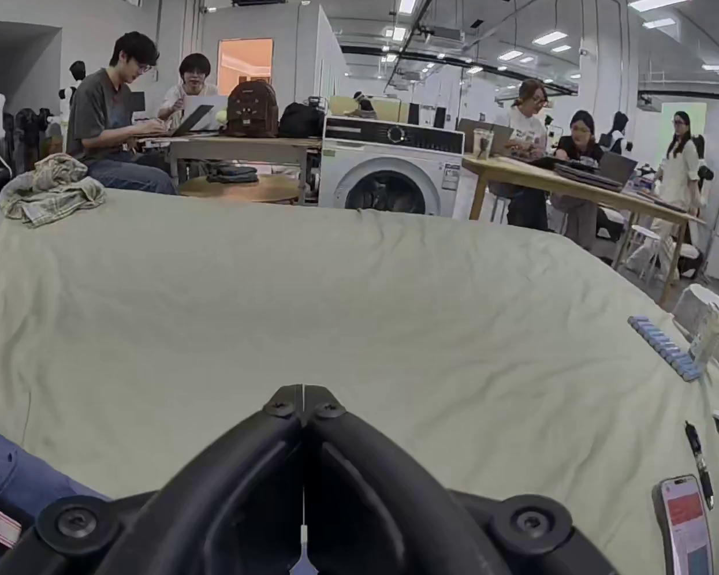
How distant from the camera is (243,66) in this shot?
494.5cm

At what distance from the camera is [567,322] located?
507 mm

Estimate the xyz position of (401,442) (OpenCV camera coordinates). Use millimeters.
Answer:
(42, 144, 287)

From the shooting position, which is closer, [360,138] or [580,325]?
[580,325]

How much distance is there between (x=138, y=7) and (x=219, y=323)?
6.854 metres

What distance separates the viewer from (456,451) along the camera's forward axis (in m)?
0.283

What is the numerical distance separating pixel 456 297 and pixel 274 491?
1.661ft

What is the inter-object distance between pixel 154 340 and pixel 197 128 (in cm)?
149.8

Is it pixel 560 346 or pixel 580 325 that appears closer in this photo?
pixel 560 346

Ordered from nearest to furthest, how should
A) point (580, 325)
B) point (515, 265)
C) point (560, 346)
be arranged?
1. point (560, 346)
2. point (580, 325)
3. point (515, 265)

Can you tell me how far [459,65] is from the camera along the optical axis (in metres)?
6.279

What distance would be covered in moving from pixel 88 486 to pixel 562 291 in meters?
0.782

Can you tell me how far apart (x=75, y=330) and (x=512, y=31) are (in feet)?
29.727

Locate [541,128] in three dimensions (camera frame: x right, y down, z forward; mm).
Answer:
(1262, -991, 1822)

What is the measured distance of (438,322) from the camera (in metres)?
0.473

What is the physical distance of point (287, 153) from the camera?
1361 millimetres

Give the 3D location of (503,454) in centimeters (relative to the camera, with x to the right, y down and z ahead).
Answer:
(14.4, 16.3, 28.1)

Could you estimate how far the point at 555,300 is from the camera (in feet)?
1.893

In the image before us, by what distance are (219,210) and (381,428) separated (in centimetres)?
75.5

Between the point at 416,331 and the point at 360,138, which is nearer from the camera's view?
the point at 416,331

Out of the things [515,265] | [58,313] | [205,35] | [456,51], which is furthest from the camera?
[456,51]

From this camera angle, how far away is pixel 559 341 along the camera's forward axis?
1.495ft

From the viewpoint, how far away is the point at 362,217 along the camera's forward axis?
901mm
